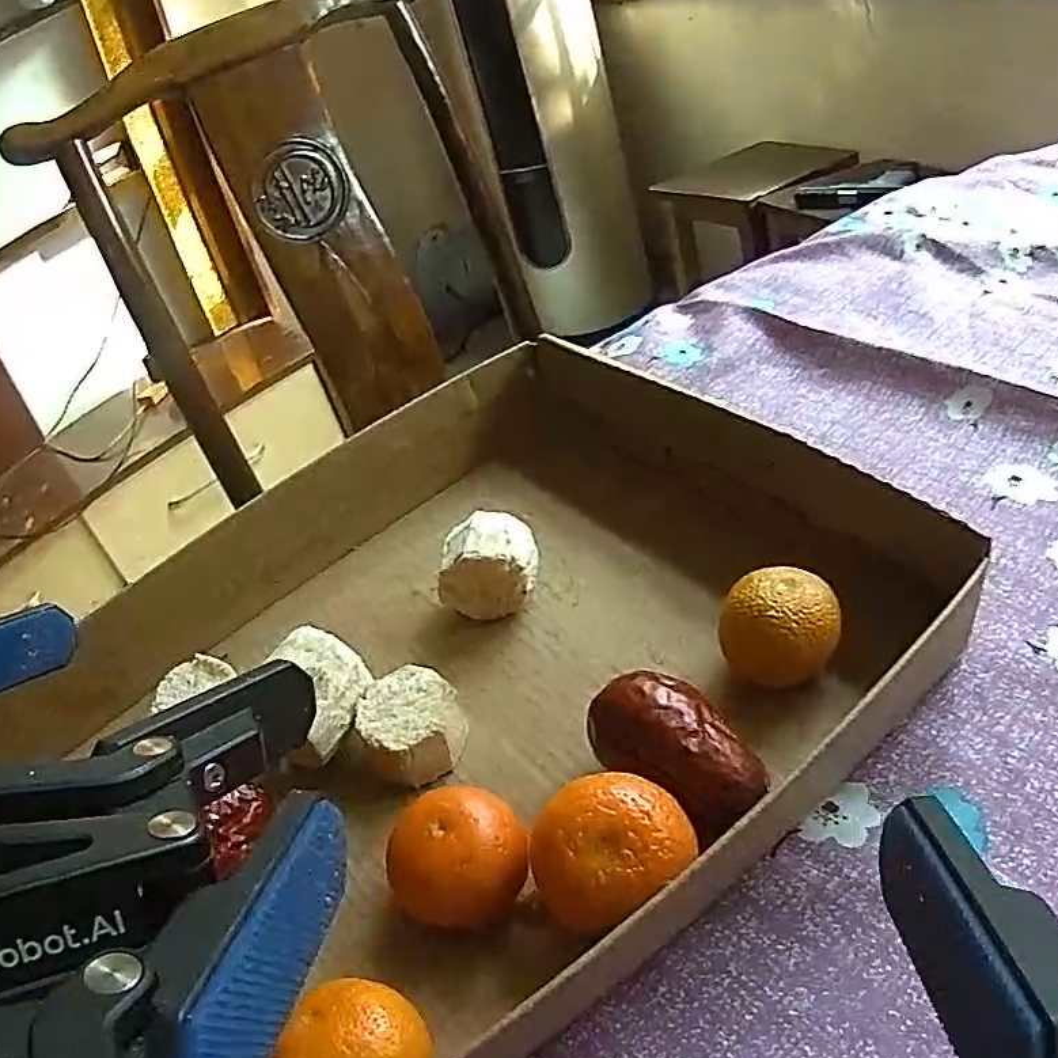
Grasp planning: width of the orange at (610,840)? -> 3.5 cm
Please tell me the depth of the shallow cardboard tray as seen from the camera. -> 29.2 cm
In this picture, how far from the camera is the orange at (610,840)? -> 16.8 cm
